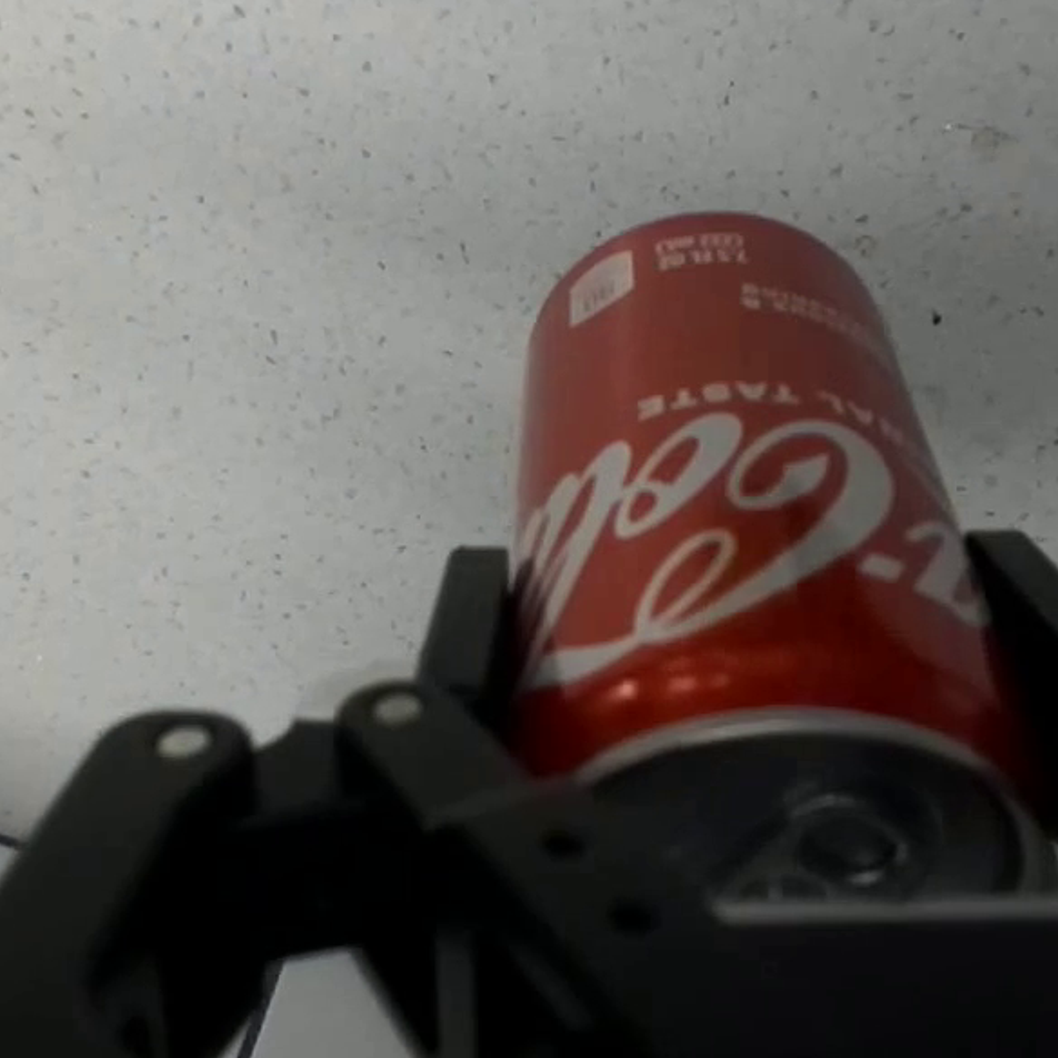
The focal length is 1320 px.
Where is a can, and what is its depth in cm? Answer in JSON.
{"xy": [756, 647], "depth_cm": 12.8}
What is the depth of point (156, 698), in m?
0.518
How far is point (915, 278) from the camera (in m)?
0.383
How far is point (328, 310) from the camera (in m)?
0.419
